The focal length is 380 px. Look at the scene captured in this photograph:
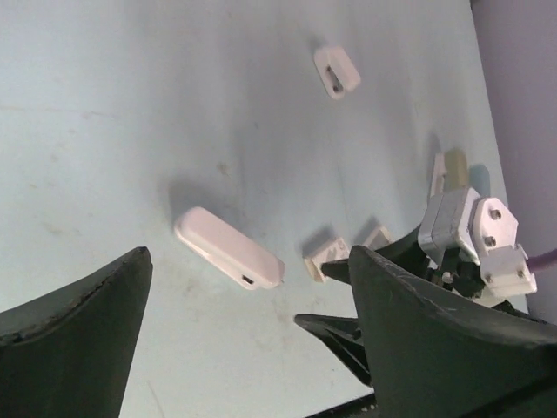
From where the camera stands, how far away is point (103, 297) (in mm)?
99

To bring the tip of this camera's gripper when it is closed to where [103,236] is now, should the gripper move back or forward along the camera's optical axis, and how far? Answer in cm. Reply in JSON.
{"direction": "forward", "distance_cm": 16.2}

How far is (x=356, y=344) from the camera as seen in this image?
28.1cm

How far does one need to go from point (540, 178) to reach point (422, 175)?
13.02 inches

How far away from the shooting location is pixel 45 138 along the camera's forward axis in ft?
0.974

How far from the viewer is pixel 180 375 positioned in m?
0.329

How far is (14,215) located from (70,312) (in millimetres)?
250

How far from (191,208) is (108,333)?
265mm

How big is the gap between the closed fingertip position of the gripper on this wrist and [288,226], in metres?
0.278

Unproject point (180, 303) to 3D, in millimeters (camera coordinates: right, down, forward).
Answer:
(-91, 87, 340)

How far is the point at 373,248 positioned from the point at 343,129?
0.162 meters

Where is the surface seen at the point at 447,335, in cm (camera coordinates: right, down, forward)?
(3.4, 2.6, 7.7)

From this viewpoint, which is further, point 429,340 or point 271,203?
point 271,203

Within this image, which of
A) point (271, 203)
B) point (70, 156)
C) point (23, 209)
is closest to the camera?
point (23, 209)

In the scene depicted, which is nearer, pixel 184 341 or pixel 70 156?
pixel 70 156

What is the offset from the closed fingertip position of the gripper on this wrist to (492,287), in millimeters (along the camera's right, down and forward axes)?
(117, 21, 41)

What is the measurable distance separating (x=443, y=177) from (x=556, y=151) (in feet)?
1.020

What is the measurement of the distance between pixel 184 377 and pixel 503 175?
76.4 centimetres

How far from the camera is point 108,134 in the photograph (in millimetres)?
327

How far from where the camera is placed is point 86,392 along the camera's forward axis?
9.0 centimetres

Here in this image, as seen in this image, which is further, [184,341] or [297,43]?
[297,43]

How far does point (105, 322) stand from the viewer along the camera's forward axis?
10.1 cm

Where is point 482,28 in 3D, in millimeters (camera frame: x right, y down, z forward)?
(448, -398, 846)

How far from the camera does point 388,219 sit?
52.8 centimetres

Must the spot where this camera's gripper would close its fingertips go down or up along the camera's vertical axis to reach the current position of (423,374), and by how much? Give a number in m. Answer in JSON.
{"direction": "down", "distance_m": 0.020}

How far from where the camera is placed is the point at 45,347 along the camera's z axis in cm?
7.1

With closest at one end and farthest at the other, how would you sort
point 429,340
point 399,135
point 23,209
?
point 429,340
point 23,209
point 399,135
